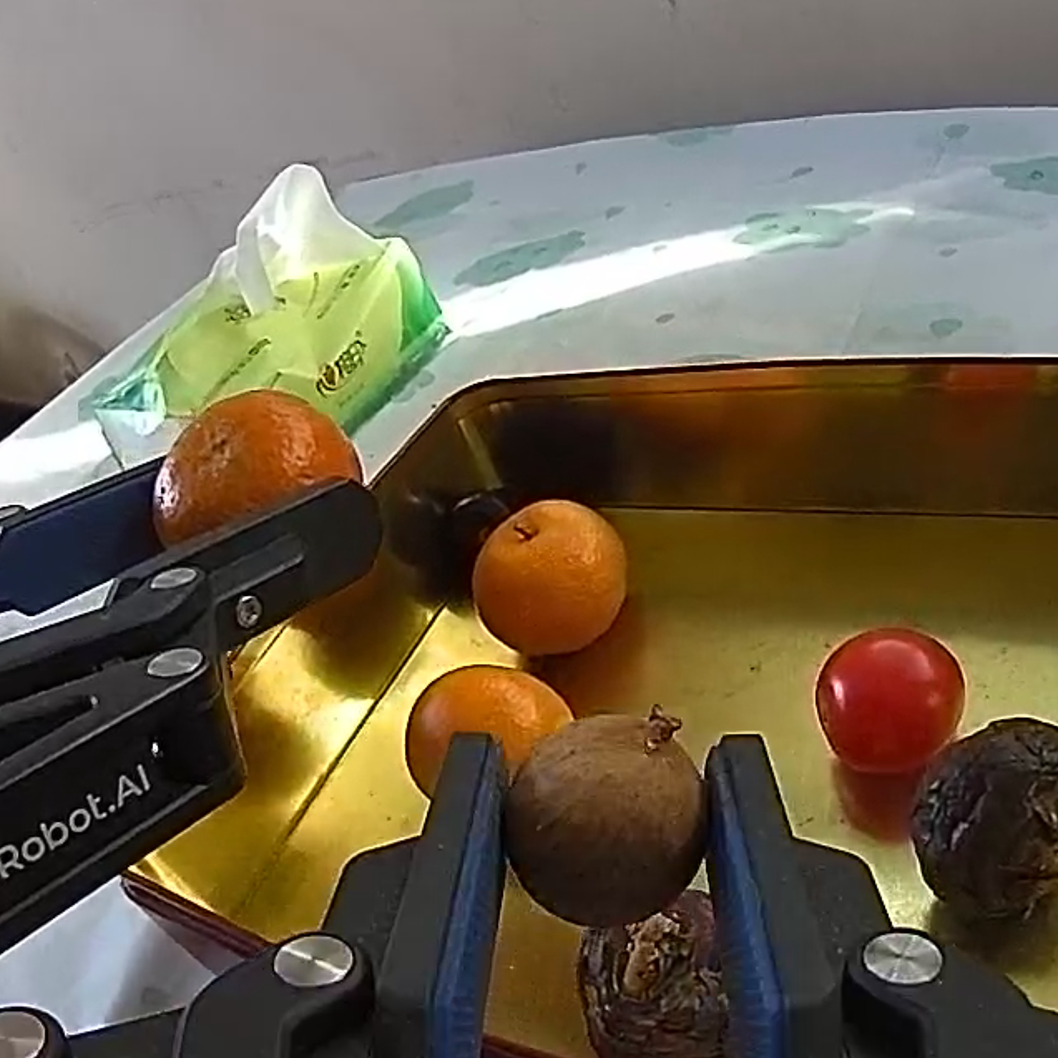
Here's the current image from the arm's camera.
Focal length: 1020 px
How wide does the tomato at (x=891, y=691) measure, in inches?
The tomato at (x=891, y=691) is roughly 1.2 in across.
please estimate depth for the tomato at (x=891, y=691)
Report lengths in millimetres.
In this image, the depth of the tomato at (x=891, y=691) is roughly 195 mm.
